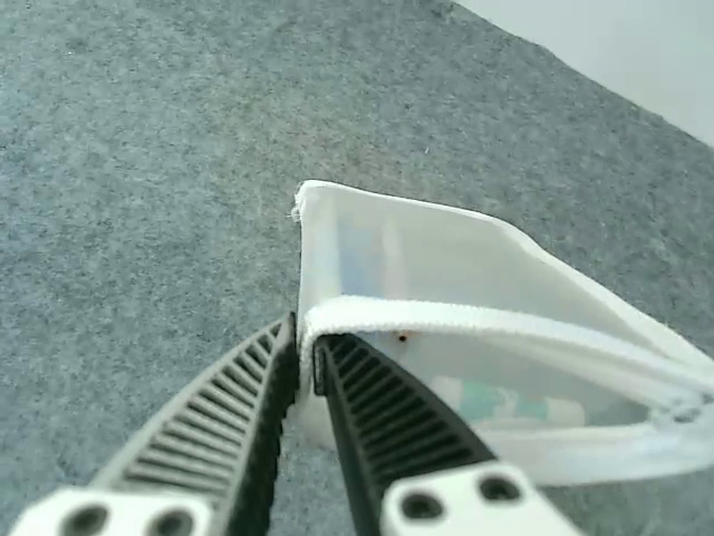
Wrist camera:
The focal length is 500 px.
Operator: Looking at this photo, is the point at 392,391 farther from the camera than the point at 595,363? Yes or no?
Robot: no
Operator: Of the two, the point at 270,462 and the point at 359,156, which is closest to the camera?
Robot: point at 270,462
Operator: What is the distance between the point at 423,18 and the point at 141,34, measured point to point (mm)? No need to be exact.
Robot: 217
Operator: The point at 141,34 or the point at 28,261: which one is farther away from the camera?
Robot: point at 141,34
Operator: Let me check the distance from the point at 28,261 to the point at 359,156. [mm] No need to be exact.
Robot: 209
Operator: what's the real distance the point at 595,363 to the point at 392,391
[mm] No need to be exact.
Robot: 85
